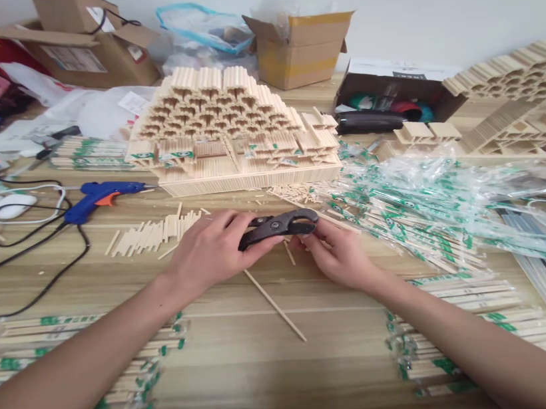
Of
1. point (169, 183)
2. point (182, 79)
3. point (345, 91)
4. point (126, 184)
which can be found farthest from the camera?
point (345, 91)

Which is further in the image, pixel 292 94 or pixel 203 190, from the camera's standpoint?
pixel 292 94

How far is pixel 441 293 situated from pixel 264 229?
0.291 metres

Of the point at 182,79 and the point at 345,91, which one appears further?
the point at 345,91

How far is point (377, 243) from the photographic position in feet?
1.176

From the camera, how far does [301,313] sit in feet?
0.991

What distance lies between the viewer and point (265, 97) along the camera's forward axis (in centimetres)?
23.1

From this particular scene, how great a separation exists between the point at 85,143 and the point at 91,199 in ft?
0.630

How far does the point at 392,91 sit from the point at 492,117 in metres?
0.267

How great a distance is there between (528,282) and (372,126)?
540mm

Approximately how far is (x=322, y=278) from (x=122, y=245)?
32.5 cm

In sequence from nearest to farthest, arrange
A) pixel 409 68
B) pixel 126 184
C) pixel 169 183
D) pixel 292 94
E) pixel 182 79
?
pixel 182 79 → pixel 169 183 → pixel 126 184 → pixel 409 68 → pixel 292 94

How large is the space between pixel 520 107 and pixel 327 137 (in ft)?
1.113

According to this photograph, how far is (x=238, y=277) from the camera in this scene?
33.2 centimetres

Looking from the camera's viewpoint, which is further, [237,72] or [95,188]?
[95,188]

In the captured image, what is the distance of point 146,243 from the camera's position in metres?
0.367

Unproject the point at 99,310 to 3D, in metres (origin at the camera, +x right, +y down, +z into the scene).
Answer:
(-0.232, 0.187, 0.317)

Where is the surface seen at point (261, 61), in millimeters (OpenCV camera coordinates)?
(-41, -659, 685)

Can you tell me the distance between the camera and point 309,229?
0.921 feet

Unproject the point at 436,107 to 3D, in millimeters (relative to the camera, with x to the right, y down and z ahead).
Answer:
(461, -361, 538)

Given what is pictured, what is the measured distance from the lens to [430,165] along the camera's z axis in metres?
0.352

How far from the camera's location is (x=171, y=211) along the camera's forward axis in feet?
1.328

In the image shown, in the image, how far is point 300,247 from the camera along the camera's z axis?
1.052 feet
